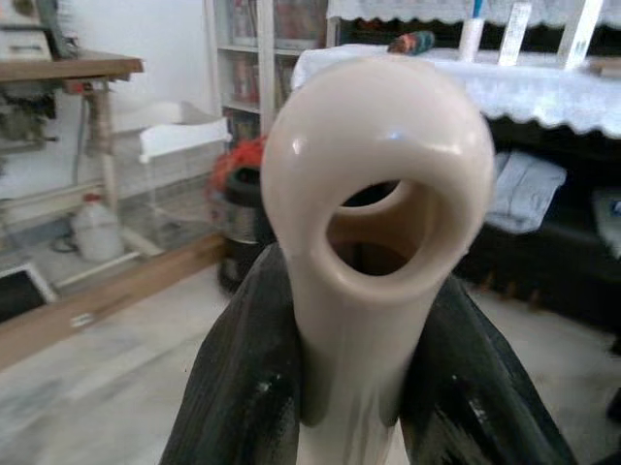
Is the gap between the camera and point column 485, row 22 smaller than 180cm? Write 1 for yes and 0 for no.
1

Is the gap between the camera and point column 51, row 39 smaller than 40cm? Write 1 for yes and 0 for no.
0

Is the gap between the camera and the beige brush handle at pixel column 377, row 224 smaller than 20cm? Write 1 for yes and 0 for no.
1

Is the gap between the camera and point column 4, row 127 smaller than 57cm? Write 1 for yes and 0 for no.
0

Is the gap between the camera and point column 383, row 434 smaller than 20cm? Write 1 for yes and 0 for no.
1

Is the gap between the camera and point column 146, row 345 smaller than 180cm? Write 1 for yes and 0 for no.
1

